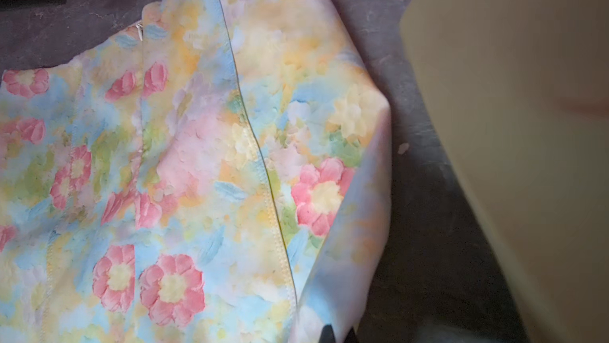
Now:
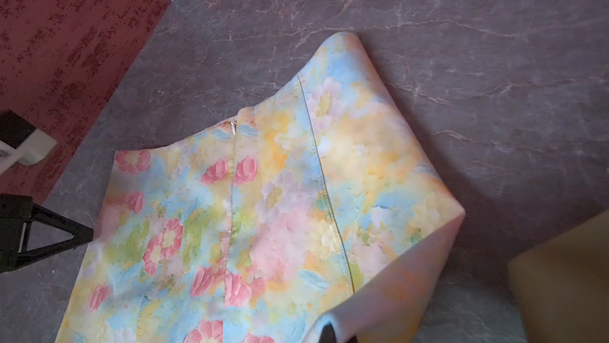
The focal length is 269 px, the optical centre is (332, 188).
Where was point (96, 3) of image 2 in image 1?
out of view
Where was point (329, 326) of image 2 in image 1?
on the gripper
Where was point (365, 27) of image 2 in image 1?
out of view
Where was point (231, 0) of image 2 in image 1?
out of view
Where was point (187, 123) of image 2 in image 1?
[75, 38]
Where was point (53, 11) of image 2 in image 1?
out of view
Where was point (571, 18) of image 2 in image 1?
out of view
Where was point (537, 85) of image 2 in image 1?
out of view
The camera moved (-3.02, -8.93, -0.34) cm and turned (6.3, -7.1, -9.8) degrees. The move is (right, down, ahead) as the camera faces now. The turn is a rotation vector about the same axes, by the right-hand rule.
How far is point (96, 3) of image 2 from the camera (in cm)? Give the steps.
Same point in image 1: out of view, so can't triangulate
Estimated depth ≈ 48.9 cm
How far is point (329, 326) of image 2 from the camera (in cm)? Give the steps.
Same point in image 1: it moves with the camera, so can't triangulate
Estimated depth ≈ 8.7 cm
